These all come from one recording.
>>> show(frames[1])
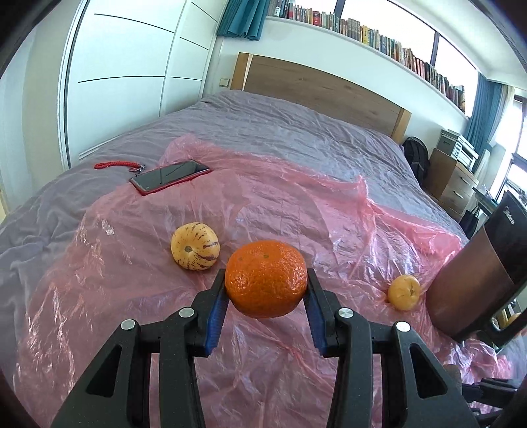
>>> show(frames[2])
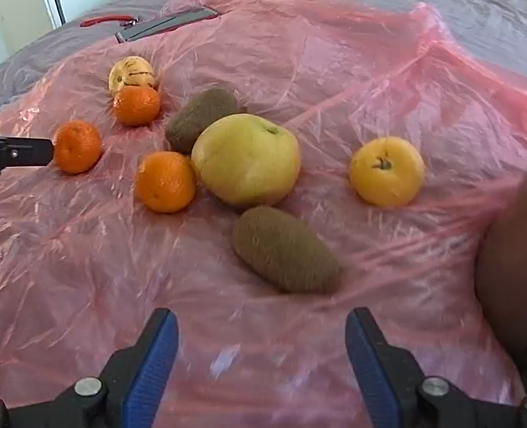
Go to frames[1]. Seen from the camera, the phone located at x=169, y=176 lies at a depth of 347 millimeters.
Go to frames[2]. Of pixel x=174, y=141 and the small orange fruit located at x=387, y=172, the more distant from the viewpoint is pixel x=174, y=141.
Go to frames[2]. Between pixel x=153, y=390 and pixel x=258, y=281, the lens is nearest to pixel x=153, y=390.
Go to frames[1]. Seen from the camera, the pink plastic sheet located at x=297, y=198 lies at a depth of 326 millimeters.
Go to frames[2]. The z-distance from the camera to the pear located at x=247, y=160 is 236 millimeters.
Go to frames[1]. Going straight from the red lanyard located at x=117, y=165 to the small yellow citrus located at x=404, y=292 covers 549 millimeters.
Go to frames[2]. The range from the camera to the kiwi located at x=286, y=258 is 211 millimeters.
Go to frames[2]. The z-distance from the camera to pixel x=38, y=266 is 222 millimeters.
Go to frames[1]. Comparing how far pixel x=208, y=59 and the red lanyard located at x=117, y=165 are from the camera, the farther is pixel x=208, y=59.
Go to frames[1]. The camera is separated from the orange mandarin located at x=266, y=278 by 91 millimeters.
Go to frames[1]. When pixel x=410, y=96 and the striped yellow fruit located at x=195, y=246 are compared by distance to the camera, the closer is the striped yellow fruit located at x=195, y=246.
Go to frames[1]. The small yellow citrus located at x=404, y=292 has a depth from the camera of 207 millimeters.
